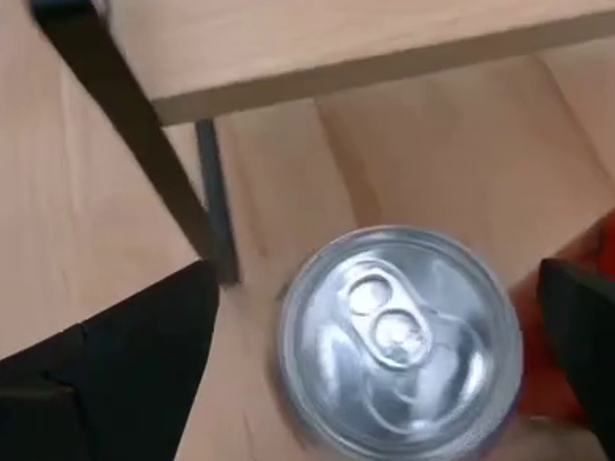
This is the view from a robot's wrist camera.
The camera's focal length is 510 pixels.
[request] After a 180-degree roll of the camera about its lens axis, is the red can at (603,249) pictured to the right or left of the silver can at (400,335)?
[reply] Left.
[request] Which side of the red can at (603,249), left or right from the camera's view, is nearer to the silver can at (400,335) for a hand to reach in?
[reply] Left.
